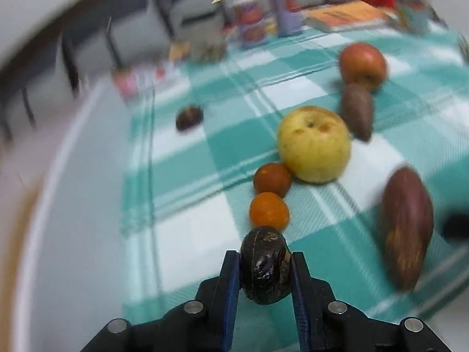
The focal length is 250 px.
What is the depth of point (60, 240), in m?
0.131
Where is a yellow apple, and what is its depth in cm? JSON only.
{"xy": [314, 144], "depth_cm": 18.9}
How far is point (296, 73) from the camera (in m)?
0.369
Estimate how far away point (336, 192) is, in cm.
20.8
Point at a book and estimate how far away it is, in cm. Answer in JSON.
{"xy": [352, 14], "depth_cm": 50.7}
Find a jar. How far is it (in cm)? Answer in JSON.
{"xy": [207, 39], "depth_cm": 45.5}
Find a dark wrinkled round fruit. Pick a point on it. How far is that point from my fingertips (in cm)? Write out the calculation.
Where the fingertips would meet: pixel (262, 260), depth ≈ 13.1 cm
Dark wrinkled round fruit: pixel (265, 270), depth ≈ 11.6 cm
Ahead = object depth - fingertip depth = 11.6 - 13.1 = -1.5 cm
Right of the fingertips ≈ 0.2 cm
Down from the fingertips ≈ 0.1 cm
Distance = sqrt(ahead^2 + right^2 + down^2) = sqrt((-1.5)^2 + 0.2^2 + 0.1^2) = 1.5 cm
